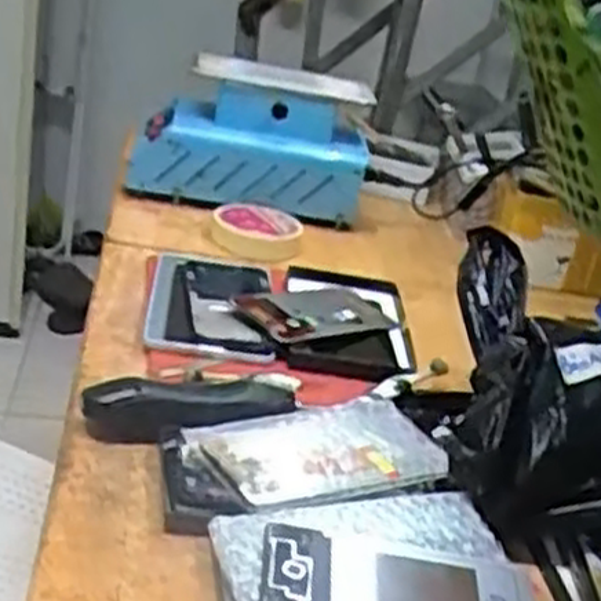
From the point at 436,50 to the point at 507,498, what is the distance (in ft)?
3.203

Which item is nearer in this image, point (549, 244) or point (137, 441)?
point (137, 441)

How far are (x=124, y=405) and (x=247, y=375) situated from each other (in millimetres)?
104

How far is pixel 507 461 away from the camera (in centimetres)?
62.0

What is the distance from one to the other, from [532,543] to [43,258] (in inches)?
72.28

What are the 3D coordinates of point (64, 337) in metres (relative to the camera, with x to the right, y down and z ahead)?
(-0.461, 0.072, 2.058)

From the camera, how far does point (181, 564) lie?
1.875 feet

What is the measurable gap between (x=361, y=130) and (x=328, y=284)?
0.706 ft

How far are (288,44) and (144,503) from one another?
4.124 ft

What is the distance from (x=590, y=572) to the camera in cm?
60.8

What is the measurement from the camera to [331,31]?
4.926ft

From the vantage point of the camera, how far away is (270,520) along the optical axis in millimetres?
579

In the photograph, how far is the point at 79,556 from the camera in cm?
56.6

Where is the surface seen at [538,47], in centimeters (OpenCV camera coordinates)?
(8.9, -9.4, 40.3)

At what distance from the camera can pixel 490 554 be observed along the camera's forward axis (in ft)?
1.941

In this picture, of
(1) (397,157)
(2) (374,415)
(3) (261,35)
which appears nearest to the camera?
(2) (374,415)

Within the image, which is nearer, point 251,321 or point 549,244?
point 251,321

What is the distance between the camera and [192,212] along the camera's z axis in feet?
3.339

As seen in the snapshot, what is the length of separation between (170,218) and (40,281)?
1.211 m

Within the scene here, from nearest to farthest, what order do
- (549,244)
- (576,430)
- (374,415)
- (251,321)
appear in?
(576,430), (374,415), (251,321), (549,244)

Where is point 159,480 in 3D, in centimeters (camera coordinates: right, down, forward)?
(-8.7, 11.0, 64.0)

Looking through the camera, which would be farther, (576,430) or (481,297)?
(481,297)

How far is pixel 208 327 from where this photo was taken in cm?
80.1
